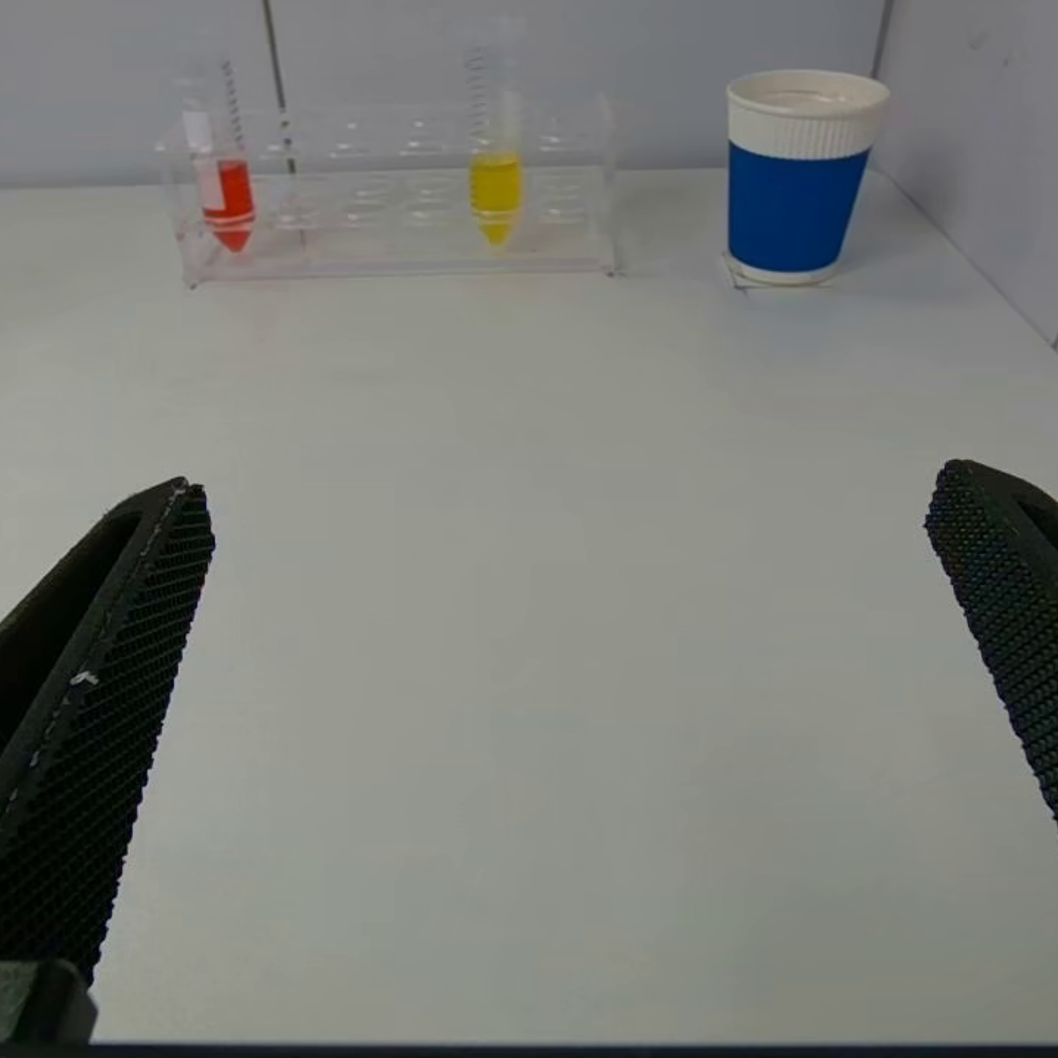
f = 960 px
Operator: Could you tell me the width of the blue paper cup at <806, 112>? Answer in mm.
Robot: About 63 mm.
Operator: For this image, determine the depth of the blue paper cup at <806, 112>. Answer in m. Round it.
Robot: It's roughly 0.44 m from the lens.
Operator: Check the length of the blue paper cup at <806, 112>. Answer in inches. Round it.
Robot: I'd put the blue paper cup at <806, 112> at 4 in.
